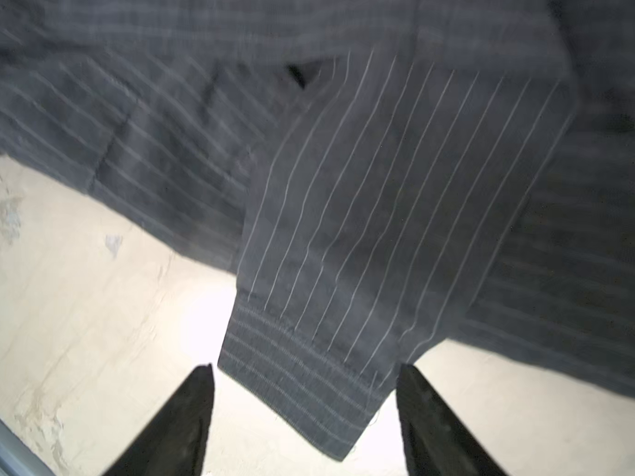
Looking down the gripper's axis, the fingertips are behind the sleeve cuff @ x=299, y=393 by 0.059 m.
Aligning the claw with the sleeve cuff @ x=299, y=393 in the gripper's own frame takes 0.002 m to the left and 0.087 m down.
